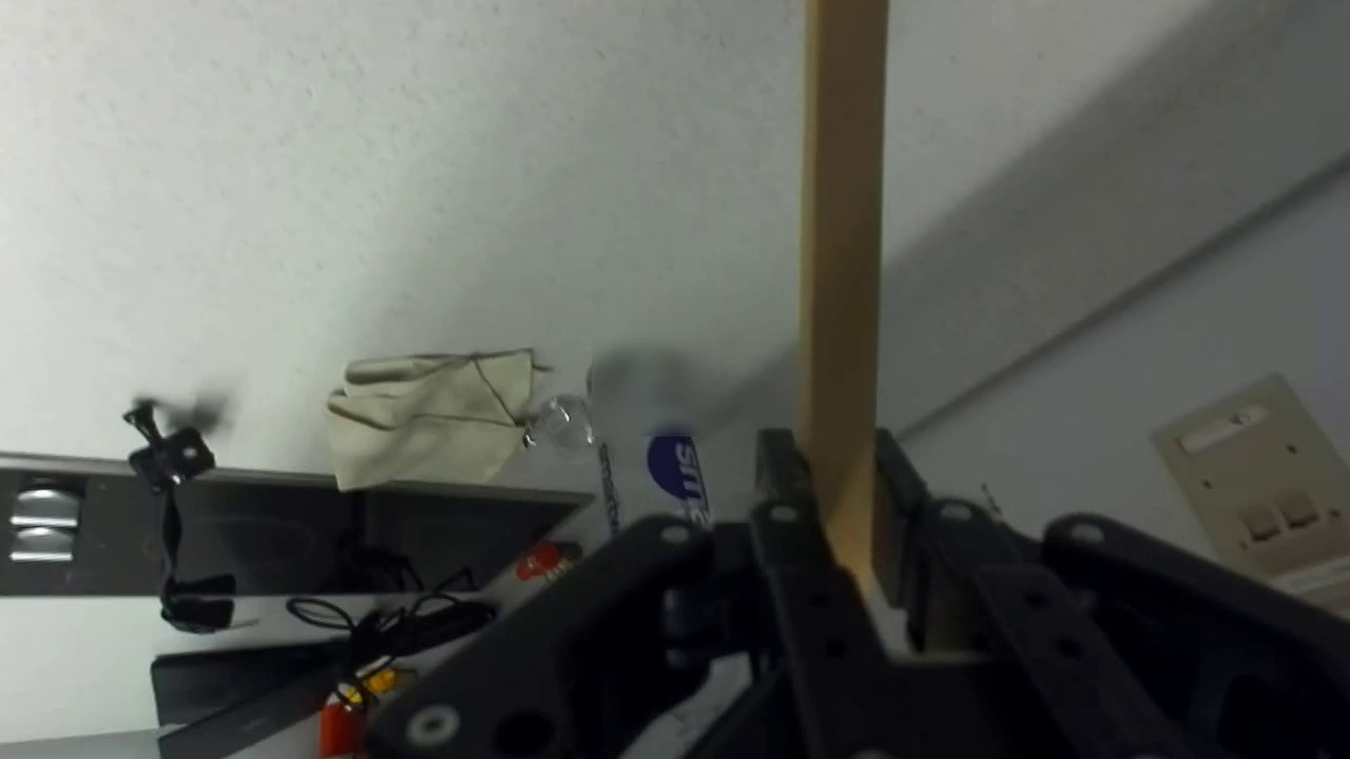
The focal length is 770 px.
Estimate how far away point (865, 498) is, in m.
0.150
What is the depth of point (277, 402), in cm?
57.6
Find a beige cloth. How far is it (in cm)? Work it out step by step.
Pixel: (424, 409)
Edge pixels: (328, 425), (525, 414)
Size in the image = √((525 − 328)² + (425 − 414)²) = 197 px
Real size ≈ 15.1 cm
Distance = focal length × real size ÷ size in the image = 770 × 15.1 ÷ 197 = 59.0 cm
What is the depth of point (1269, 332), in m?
0.413
